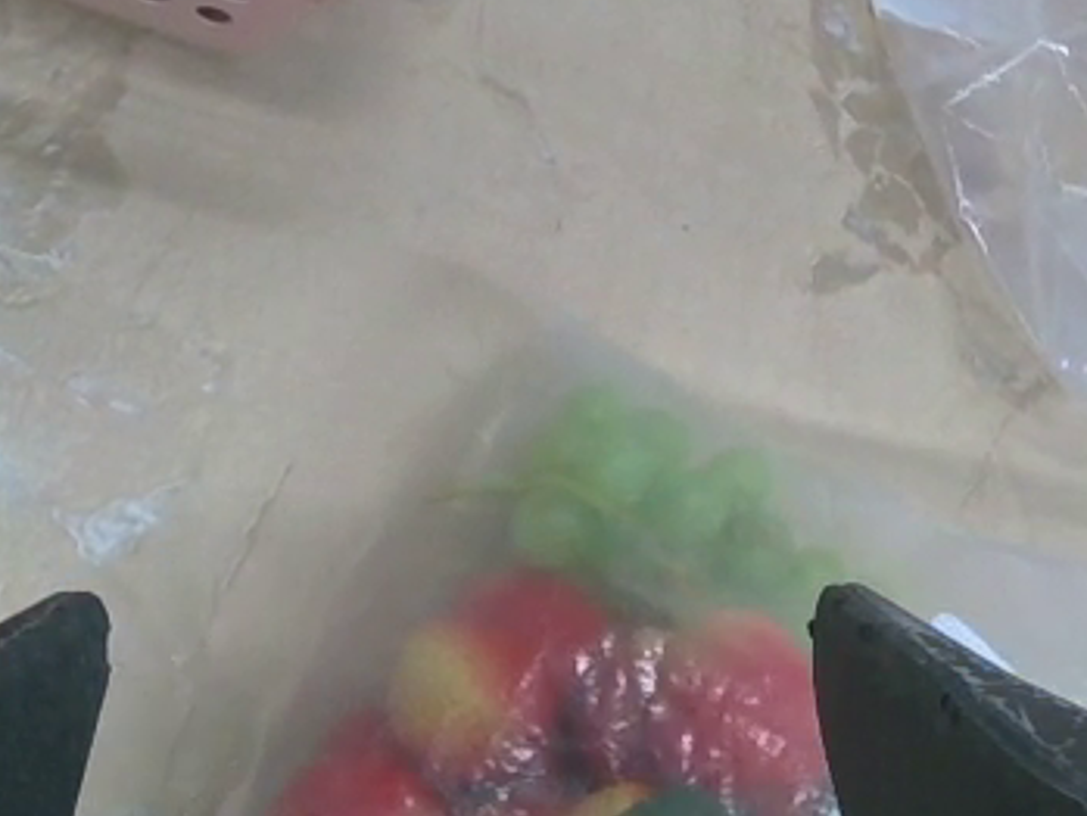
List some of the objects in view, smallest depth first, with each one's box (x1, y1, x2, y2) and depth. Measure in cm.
1. red fruit: [386, 570, 607, 788]; 23.8 cm
2. green grape bunch: [511, 383, 844, 626]; 27.8 cm

